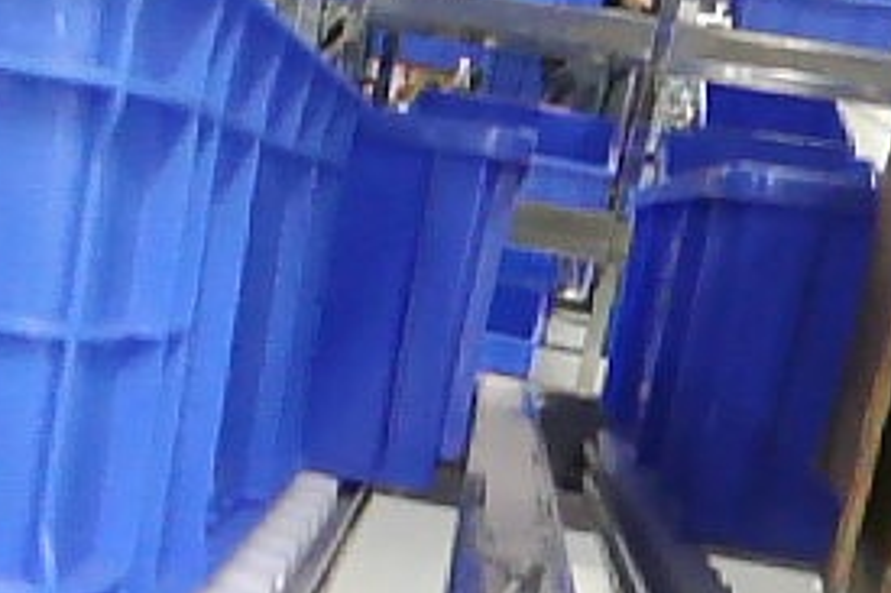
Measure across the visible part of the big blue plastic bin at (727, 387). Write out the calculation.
Real size: about 17.4 cm
Edges: (708, 543), (756, 163)
Size in the image = sqrt((756 - 708)^2 + (543 - 163)^2) = 383 px
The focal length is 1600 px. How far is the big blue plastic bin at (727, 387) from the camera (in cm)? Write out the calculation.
Distance = focal length * real size / size in the image = 1600 * 17.4 / 383 = 72.7 cm
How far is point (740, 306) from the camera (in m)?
0.723
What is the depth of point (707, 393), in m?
0.742
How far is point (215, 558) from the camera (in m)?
0.489
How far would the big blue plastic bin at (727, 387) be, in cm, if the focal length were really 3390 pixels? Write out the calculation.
Distance = focal length * real size / size in the image = 3390 * 17.4 / 383 = 154.0 cm
